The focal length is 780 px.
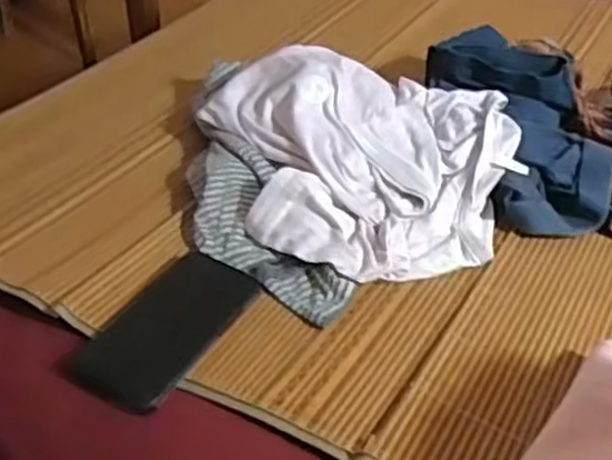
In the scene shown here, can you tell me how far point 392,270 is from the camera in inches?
27.09

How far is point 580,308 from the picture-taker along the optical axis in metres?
0.689

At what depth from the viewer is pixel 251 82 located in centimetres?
83.7

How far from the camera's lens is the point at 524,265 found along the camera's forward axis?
2.347 feet

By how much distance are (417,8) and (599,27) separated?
0.270m

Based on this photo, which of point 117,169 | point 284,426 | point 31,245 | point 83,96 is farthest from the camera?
point 83,96

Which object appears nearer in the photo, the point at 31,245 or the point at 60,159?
the point at 31,245

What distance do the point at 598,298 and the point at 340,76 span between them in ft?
1.160

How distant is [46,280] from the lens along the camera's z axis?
0.657 m

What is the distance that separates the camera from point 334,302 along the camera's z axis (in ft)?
2.188

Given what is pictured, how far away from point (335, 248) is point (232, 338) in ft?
0.408

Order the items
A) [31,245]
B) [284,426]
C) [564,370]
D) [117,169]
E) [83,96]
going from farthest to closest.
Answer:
[83,96] > [117,169] > [31,245] > [564,370] > [284,426]

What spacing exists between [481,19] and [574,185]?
1.475ft

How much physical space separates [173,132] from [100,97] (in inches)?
5.40

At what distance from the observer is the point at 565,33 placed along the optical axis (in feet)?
3.671

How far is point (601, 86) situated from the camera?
102.3 cm

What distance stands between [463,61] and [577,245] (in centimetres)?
25.9

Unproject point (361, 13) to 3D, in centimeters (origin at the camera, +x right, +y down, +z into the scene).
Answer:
(8.5, -33.1, 117.4)

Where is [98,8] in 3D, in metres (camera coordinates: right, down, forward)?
(-0.458, -0.489, 1.704)

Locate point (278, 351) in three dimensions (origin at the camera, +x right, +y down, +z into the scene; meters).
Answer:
(-0.022, 0.096, 0.623)

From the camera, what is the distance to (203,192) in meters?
0.738

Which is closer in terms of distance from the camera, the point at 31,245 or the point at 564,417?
the point at 564,417
